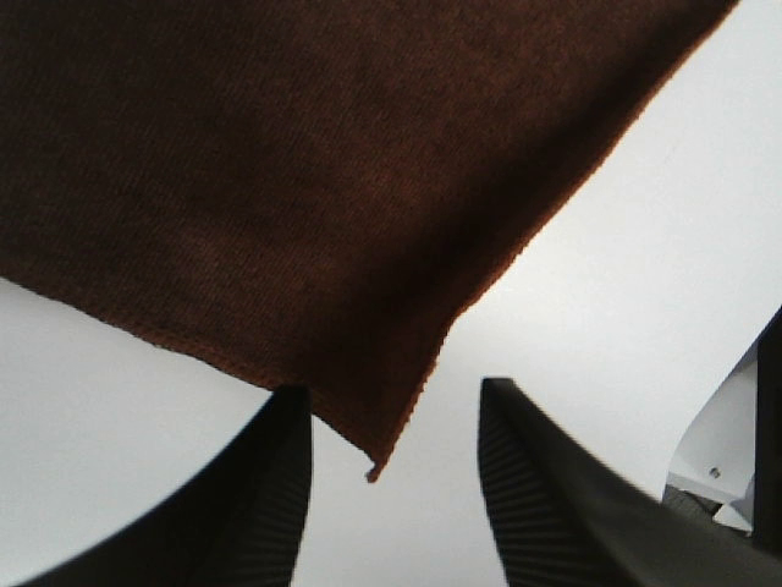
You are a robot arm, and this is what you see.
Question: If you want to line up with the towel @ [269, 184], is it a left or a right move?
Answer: left

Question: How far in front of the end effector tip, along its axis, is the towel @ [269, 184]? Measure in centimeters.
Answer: 4.3

